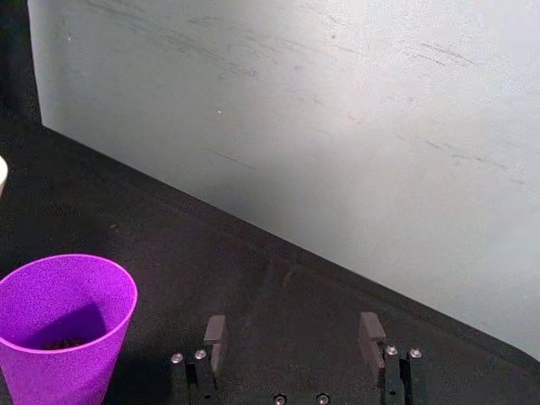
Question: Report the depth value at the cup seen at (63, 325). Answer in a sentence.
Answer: The scene depth at the cup seen at (63, 325) is 0.21 m.

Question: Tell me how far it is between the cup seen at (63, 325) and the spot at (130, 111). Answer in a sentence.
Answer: The estimated distance from the spot at (130, 111) to the cup seen at (63, 325) is 0.69 m.

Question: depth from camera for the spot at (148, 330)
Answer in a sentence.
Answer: The spot at (148, 330) appears at a camera distance of 0.29 m.

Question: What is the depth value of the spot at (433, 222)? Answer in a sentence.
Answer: The distance between the camera and the spot at (433, 222) comes out to 0.67 m.

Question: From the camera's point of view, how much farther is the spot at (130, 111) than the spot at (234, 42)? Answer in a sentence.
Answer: Along the optical axis, the spot at (130, 111) is offset behind the spot at (234, 42) by 0.14 m.

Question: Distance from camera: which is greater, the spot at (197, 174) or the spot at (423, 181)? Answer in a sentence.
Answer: Ranking the spot at (197, 174) and the spot at (423, 181) by depth, the farther comes out as the spot at (197, 174).

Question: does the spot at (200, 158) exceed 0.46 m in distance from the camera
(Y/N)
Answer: Y

